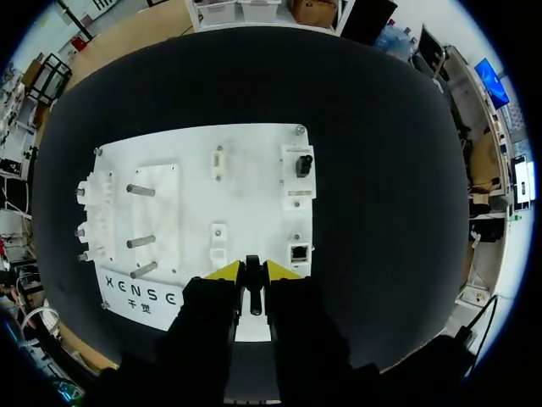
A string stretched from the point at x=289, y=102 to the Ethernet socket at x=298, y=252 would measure 17 cm.
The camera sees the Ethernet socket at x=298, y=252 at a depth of 16 cm.
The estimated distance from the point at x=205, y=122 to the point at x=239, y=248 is 15 cm.
